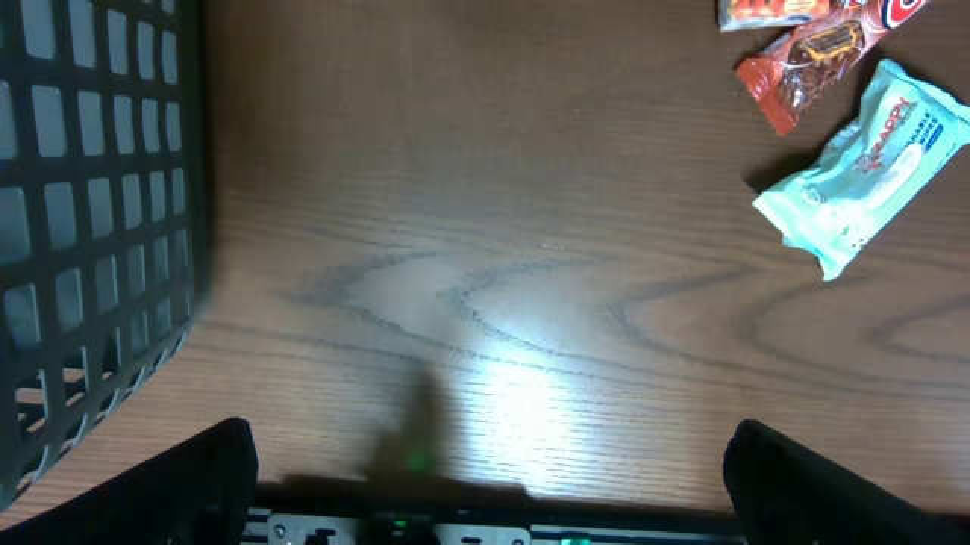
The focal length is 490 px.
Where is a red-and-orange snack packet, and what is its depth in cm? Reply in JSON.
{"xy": [785, 76], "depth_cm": 29.4}
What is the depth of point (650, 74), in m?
0.311
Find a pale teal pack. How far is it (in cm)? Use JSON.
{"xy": [837, 202], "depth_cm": 29.0}
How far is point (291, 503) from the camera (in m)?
0.387
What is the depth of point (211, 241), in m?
0.347
